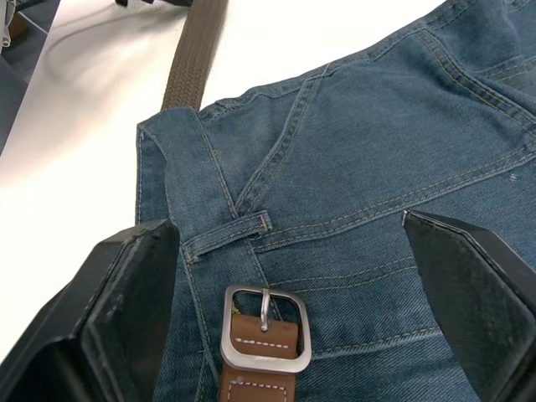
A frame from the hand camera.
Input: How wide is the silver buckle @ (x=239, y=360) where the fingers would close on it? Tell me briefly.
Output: The physical width of the silver buckle @ (x=239, y=360) comes out to 3.9 cm.
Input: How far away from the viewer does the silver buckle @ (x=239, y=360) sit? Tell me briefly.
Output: The silver buckle @ (x=239, y=360) is at a depth of 13.2 cm.
